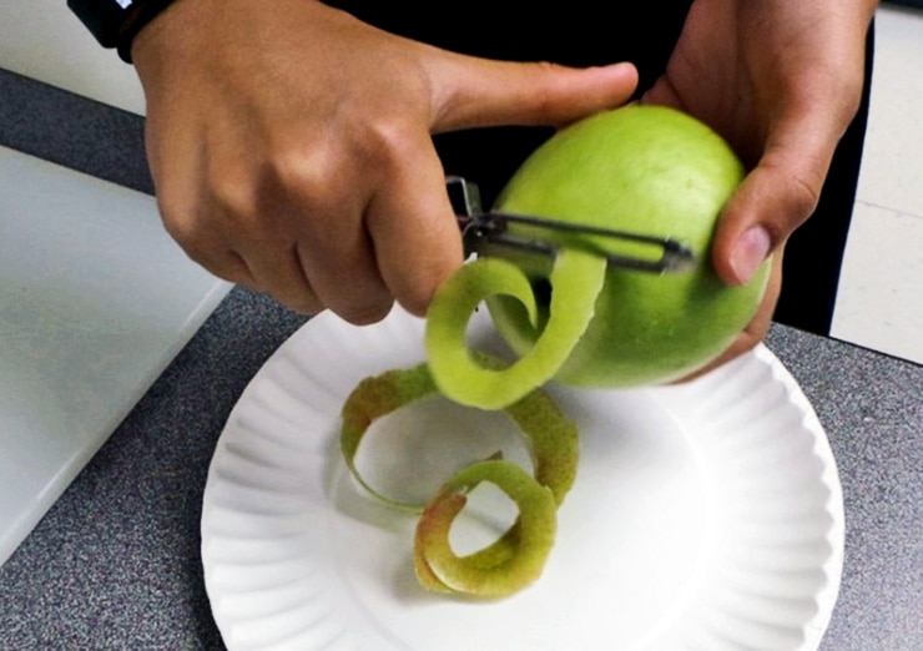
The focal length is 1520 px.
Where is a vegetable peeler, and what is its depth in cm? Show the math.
Location: (500, 233)
Edge pixels: (455, 211), (692, 263)
Size in pixels = √((692 - 455)² + (263 - 211)²) = 243 px
Actual size ≈ 7.2 cm
Distance = focal length × actual size / size in pixels = 1520 × 7.2 / 243 = 45.0 cm
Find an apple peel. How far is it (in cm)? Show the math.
Location: (450, 496)
Edge pixels: (373, 377), (545, 556)
Size in pixels = √((545 - 373)² + (556 - 377)²) = 248 px
Actual size ≈ 8.3 cm
Distance = focal length × actual size / size in pixels = 1520 × 8.3 / 248 = 50.9 cm
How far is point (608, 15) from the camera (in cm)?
60.2
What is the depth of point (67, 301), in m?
0.642
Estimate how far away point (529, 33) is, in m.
0.608
